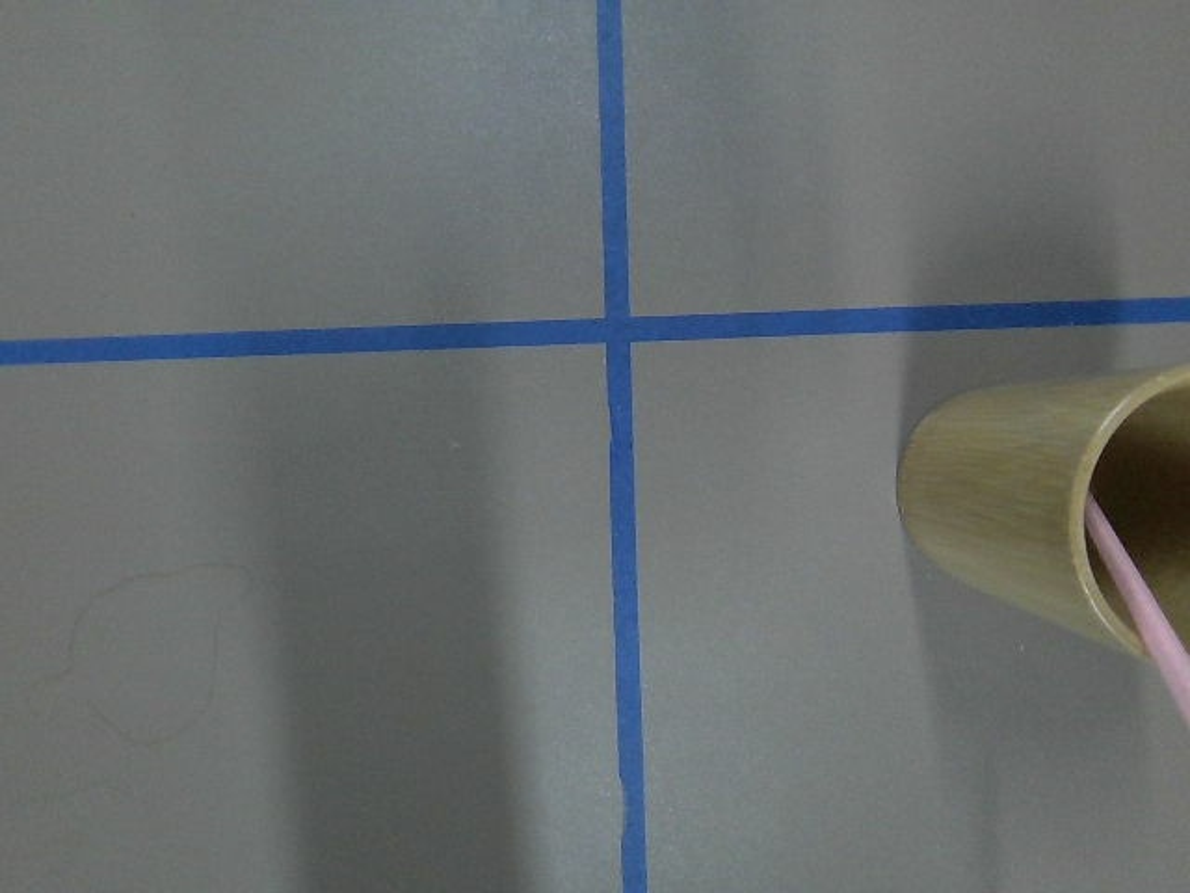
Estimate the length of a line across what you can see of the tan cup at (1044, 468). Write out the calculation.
True span ≈ 7.2 cm
Edges: (1044, 384), (1044, 616)
Apparent span = 616 − 384 = 232 px
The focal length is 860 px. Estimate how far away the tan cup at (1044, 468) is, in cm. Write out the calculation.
Distance from the camera = focal length × true span ÷ apparent span = 860 × 7.2 ÷ 232 = 26.7 cm
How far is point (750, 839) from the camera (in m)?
0.347
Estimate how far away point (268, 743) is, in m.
0.350
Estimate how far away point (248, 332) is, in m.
0.348
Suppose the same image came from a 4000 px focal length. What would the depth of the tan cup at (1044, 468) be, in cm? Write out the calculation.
Distance from the camera = focal length × true span ÷ apparent span = 4000 × 7.2 ÷ 232 = 124.1 cm
